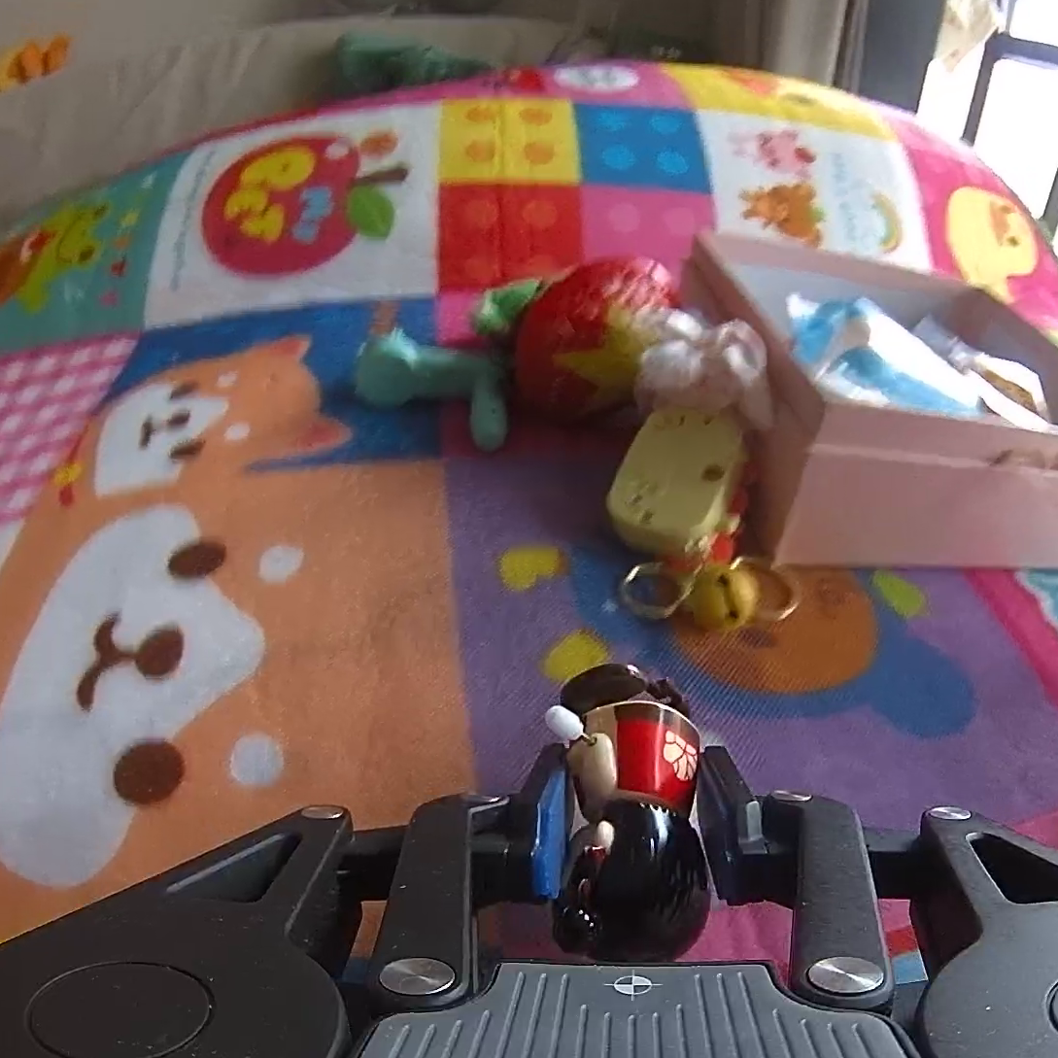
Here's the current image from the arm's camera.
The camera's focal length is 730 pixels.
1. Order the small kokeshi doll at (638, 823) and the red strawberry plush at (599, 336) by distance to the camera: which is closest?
Closer: the small kokeshi doll
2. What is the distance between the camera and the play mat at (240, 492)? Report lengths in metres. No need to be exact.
I'd estimate 0.25 metres.
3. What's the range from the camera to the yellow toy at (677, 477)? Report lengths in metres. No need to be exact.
I'd say 0.25 metres.
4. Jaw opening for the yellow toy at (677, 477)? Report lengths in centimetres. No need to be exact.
Around 4 centimetres across.
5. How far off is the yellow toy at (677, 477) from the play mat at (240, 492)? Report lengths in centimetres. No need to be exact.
Straight line: 17 centimetres.
